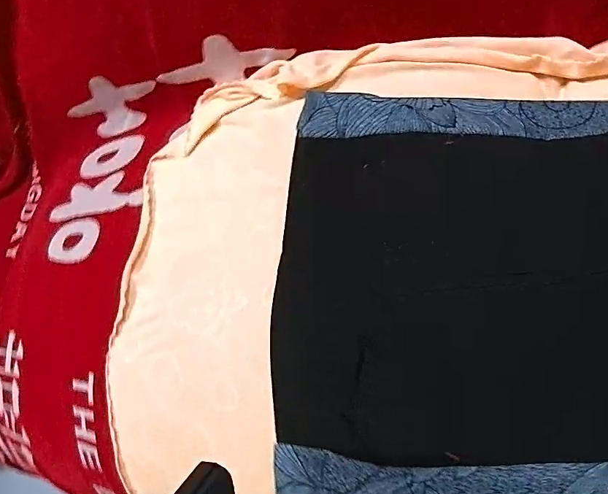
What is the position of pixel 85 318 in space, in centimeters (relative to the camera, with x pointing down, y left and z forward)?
(7.0, 26.4, 48.8)

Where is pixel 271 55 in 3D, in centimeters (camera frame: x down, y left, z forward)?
(-23.0, 4.9, 51.2)

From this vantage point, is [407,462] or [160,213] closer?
[407,462]

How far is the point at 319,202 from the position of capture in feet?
1.260

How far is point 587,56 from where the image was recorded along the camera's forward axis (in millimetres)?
377

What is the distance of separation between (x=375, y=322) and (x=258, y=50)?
365 millimetres

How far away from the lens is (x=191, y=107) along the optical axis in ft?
1.864

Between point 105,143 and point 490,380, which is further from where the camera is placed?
point 105,143

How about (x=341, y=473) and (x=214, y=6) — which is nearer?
(x=341, y=473)

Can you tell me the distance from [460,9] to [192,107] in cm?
34.5

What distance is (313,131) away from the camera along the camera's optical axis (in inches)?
16.06

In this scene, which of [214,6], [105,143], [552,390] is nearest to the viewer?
[552,390]

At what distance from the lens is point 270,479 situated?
0.331 meters

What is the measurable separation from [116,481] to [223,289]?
250 mm

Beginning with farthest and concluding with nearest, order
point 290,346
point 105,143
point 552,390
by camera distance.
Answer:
1. point 105,143
2. point 290,346
3. point 552,390

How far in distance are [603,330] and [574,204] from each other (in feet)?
0.355

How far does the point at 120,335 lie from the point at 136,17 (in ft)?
1.228

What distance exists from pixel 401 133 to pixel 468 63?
0.142 metres

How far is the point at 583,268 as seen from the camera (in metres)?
0.289

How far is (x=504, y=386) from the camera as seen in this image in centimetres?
27.5

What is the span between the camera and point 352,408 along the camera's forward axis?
1.014ft

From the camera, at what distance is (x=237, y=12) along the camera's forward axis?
47.1 centimetres

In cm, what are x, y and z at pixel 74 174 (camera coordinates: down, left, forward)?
(-12.8, 37.0, 64.8)
